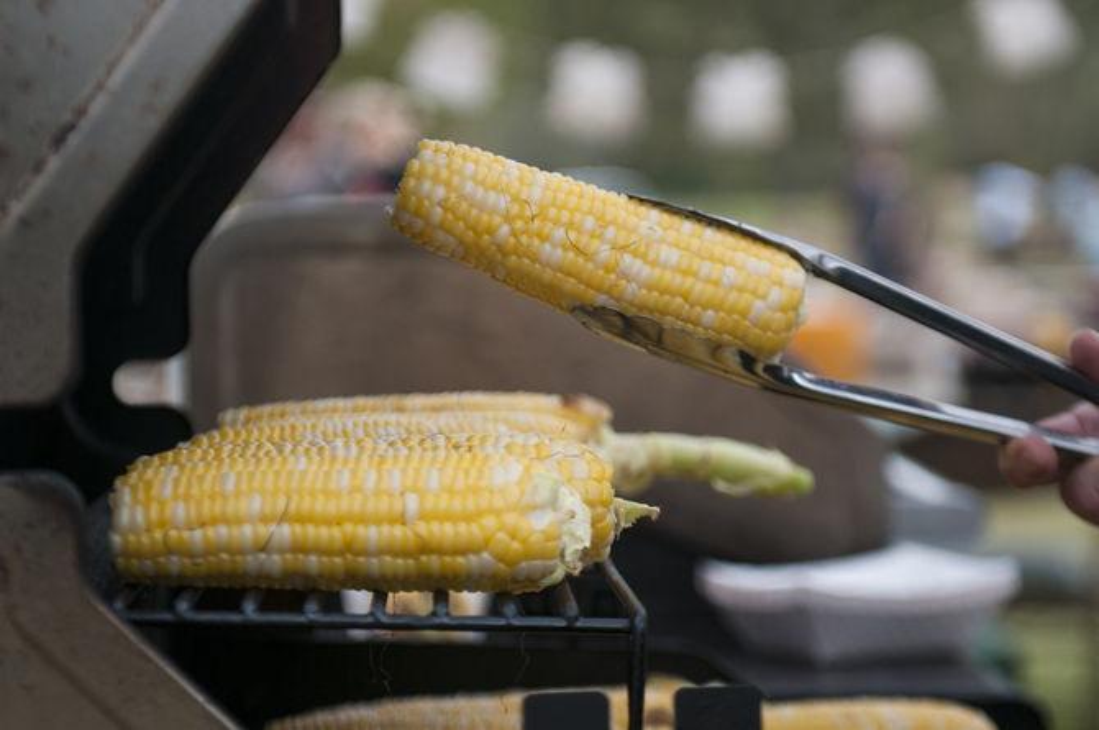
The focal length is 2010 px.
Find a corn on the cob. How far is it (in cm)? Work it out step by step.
Location: (520, 417)
Endpoints: (225, 412), (811, 476)
Span in the image = sqrt((811 - 225)**2 + (476 - 412)**2) = 589 px
True span ~ 22.0 cm
Depth = focal length * true span / span in the image = 2010 * 22.0 / 589 = 75.1 cm
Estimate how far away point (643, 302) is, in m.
0.67
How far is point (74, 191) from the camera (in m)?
0.56
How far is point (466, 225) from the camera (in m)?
0.66
